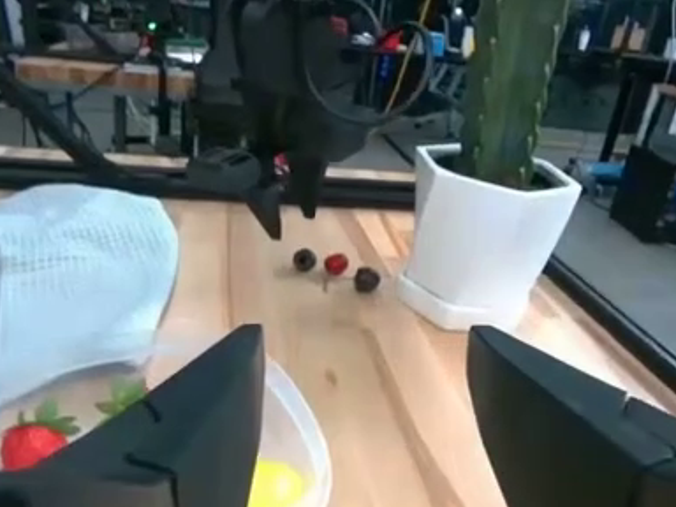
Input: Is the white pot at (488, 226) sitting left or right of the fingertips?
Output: Right
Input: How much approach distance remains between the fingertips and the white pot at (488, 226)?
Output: 32.7 cm
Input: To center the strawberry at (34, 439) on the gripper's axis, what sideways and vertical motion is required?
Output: Left: 15.9 cm and down: 13.6 cm
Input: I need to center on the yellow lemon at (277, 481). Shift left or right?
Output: Left
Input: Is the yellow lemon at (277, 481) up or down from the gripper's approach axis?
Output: Down
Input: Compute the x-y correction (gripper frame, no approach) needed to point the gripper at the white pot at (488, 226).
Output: Right: 11.5 cm and down: 8.3 cm
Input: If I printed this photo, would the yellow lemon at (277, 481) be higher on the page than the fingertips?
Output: No
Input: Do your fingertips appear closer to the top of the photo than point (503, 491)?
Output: Yes
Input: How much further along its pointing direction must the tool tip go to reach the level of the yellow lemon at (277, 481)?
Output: 10.3 cm
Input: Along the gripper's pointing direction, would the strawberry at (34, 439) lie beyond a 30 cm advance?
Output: No
